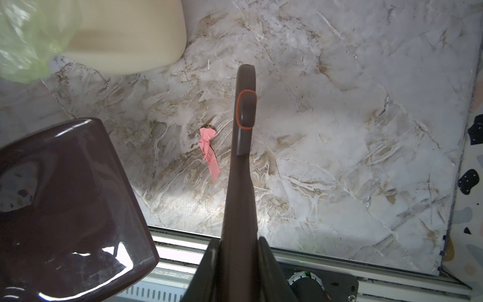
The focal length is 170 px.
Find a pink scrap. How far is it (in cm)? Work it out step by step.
Location: (208, 133)
Opposite edges: (206, 128), (210, 174)
Apparent size = sqrt((210 - 206)**2 + (174 - 128)**2) = 46 px
Physical size ~ 8.3 cm
Distance from the camera = focal length * physical size / apparent size = 170 * 8.3 / 46 = 30.7 cm
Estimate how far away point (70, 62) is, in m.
0.330
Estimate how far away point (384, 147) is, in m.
0.318
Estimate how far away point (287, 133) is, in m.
0.322
